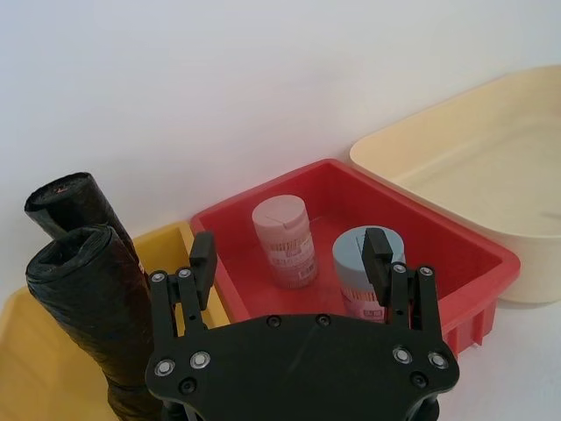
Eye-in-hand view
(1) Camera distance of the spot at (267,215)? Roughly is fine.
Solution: 30 centimetres.
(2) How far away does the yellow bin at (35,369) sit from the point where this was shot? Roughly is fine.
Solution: 29 centimetres.
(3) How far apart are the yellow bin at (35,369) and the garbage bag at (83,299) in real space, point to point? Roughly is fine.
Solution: 19 centimetres.
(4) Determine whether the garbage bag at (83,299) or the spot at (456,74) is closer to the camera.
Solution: The garbage bag at (83,299).
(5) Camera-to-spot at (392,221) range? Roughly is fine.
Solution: 30 centimetres.
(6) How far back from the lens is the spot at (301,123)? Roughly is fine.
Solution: 39 centimetres.
